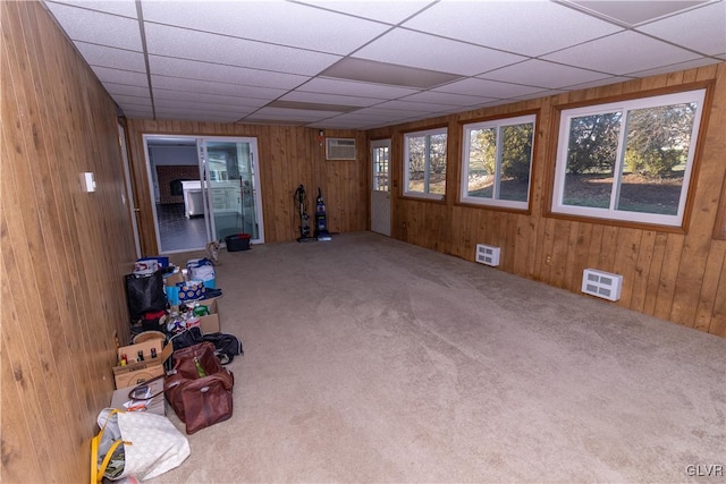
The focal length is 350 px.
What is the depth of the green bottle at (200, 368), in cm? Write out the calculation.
Edges: (194, 357), (203, 377)
Real size ≈ 15.6 cm
Size in pixels = √((203 - 194)² + (377 - 357)²) = 22 px
Depth = focal length · real size / size in pixels = 350 · 15.6 / 22 = 248.2 cm
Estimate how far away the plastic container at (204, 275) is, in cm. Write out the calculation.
Edges: (189, 276), (215, 276)
Real size ≈ 32.1 cm
Size in pixels = 215 - 189 = 26 px
Depth = focal length · real size / size in pixels = 350 · 32.1 / 26 = 432.1 cm
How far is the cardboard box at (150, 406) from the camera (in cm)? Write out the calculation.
Edges: (111, 400), (164, 400)
Real size ≈ 33.9 cm
Size in pixels = 164 - 111 = 53 px
Depth = focal length · real size / size in pixels = 350 · 33.9 / 53 = 223.9 cm
